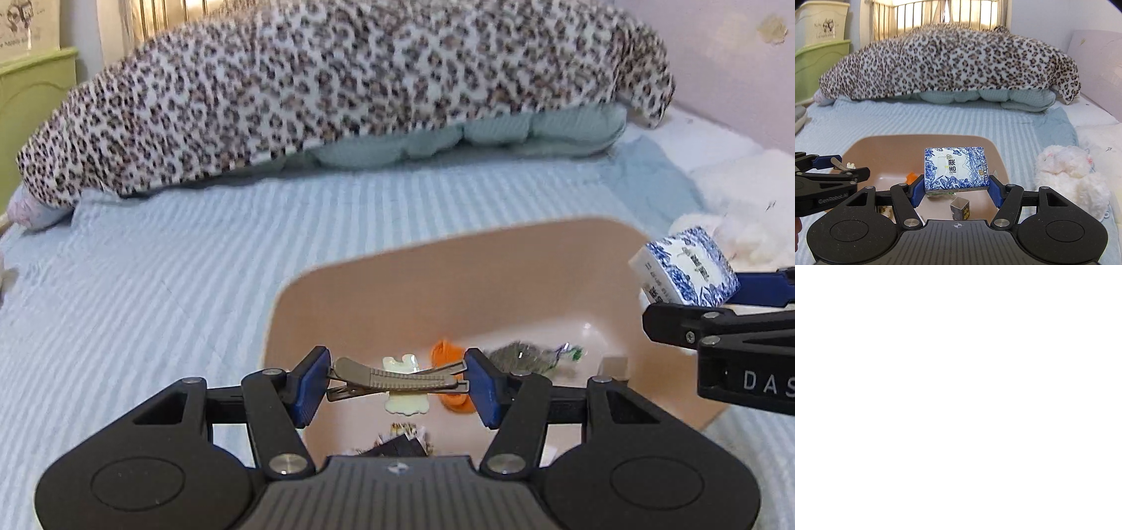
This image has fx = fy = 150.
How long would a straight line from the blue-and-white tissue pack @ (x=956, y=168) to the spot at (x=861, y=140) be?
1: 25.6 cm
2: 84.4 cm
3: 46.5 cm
1
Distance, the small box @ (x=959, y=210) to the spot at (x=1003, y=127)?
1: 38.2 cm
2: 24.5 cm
1
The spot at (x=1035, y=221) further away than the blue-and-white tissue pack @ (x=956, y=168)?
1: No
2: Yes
1
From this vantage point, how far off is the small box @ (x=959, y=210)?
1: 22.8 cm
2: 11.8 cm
1
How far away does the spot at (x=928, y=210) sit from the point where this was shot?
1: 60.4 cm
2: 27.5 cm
2
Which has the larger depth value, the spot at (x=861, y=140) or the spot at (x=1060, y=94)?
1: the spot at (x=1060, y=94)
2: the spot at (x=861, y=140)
1
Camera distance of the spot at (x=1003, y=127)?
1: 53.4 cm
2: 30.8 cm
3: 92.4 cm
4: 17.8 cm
1
